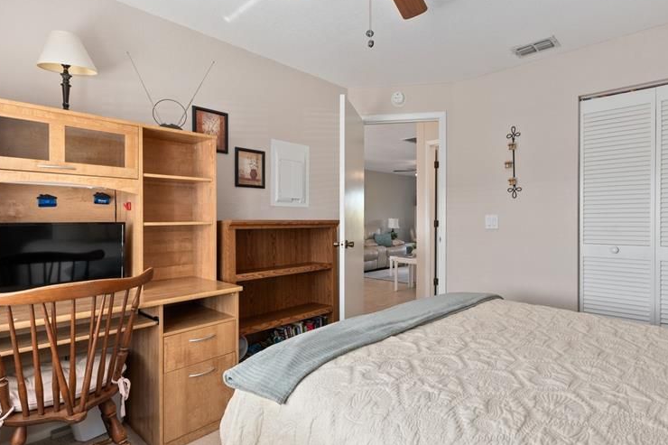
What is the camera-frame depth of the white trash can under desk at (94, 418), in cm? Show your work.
Edge pixels: (72, 434), (122, 405)
True size parallel to the image plane: about 29.7 cm
Size in pixels = sqrt((122 - 72)^2 + (434 - 405)^2) = 58 px
Focal length: about 390 px
Distance from the camera = focal length * true size / size in pixels = 390 * 29.7 / 58 = 199.7 cm
